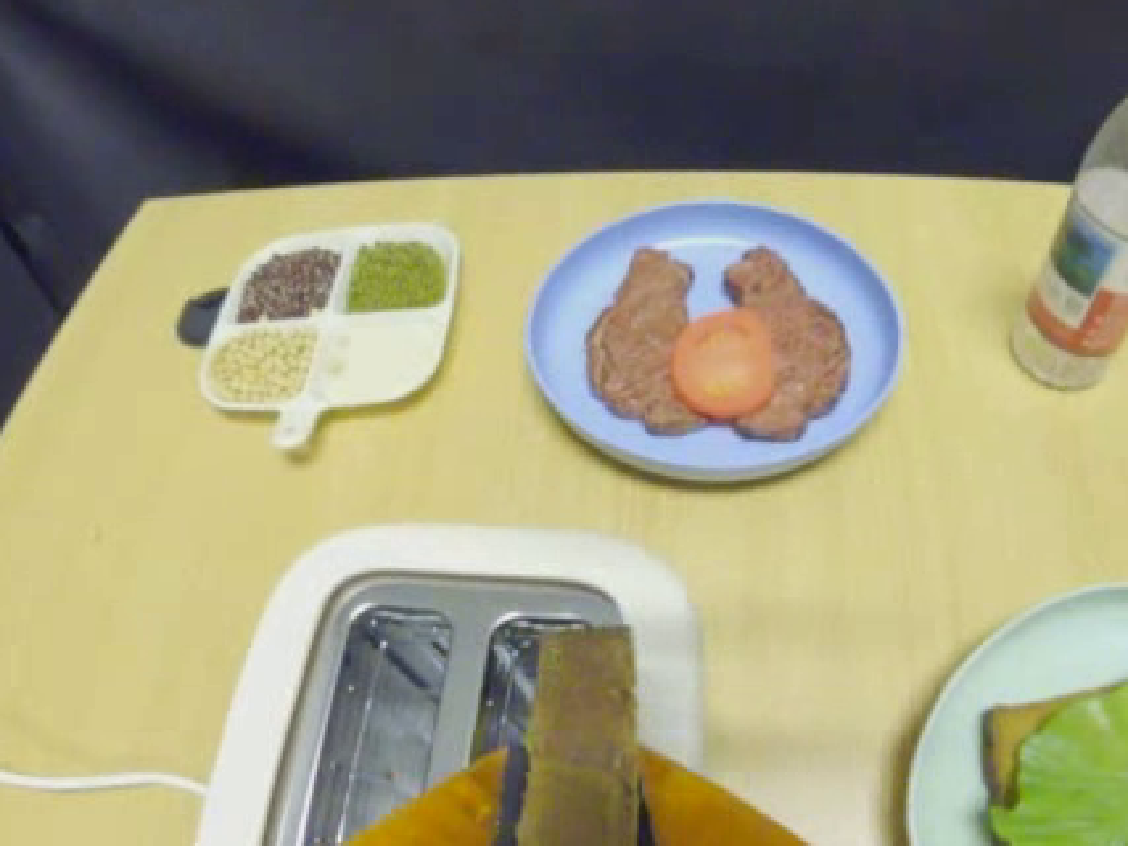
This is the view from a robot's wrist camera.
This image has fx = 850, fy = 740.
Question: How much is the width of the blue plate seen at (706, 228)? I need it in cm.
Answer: My estimate is 21cm.

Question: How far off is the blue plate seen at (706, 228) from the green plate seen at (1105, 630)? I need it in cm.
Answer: Straight line: 35cm.

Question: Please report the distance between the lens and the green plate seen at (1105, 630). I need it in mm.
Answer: About 319mm.

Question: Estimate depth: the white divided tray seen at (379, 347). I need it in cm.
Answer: Approximately 48cm.

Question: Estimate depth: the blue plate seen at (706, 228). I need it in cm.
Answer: Estimated at 52cm.

